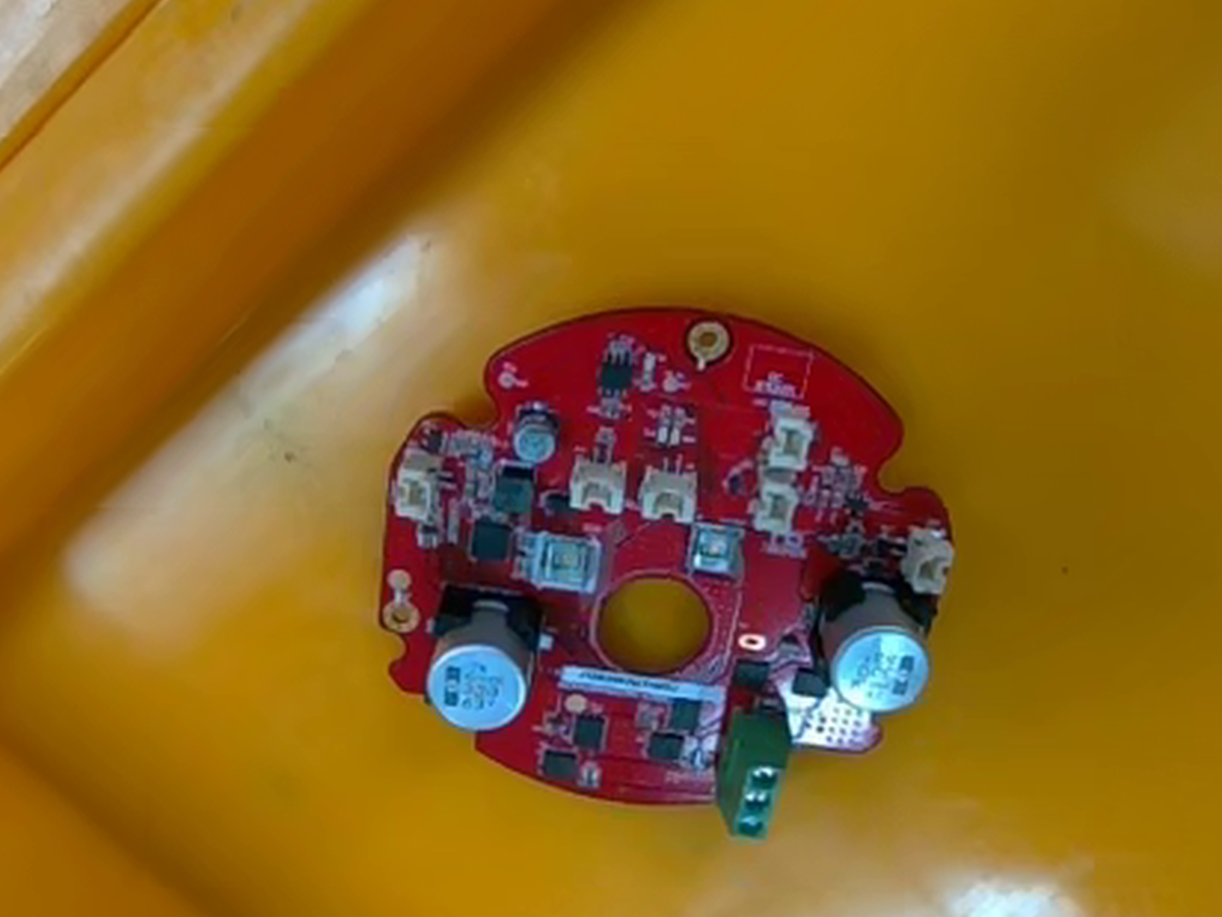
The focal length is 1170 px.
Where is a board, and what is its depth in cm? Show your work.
Location: (662, 568)
Opposite edges: (391, 490), (929, 622)
Apparent size = sqrt((929 - 391)^2 + (622 - 490)^2) = 554 px
True size: about 8.7 cm
Distance = focal length * true size / apparent size = 1170 * 8.7 / 554 = 18.4 cm
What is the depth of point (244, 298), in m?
0.178
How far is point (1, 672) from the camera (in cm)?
20.4
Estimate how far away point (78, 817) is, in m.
0.211
